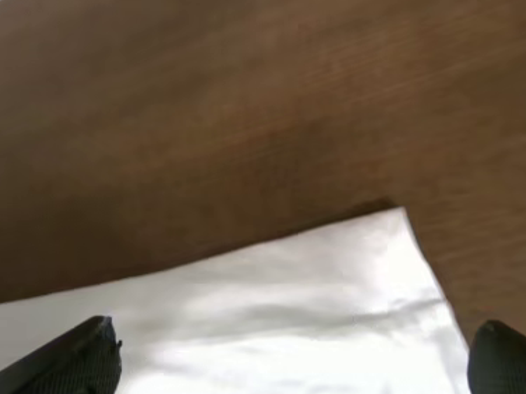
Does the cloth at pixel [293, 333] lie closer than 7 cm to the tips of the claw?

no

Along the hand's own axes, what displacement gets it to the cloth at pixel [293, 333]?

0.1 cm left, 6.3 cm down and 6.9 cm forward

